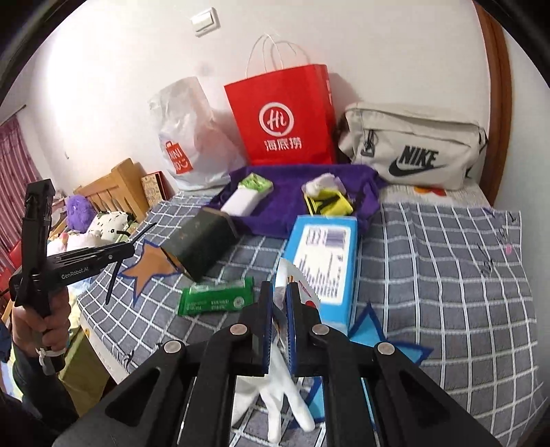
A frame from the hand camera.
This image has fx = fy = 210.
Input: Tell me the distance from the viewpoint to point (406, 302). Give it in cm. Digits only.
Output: 22.3
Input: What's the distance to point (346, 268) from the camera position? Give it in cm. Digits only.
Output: 22.8
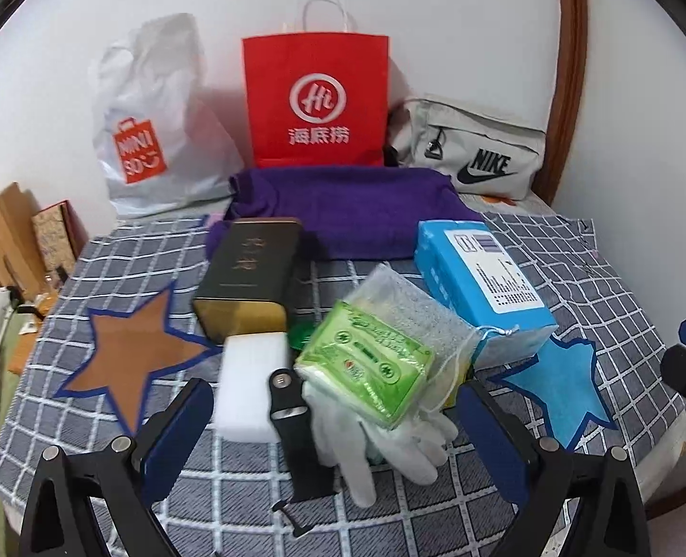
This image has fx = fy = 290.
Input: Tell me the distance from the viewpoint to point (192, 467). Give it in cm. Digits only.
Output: 15.9
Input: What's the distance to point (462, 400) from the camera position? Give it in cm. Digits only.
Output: 10.1
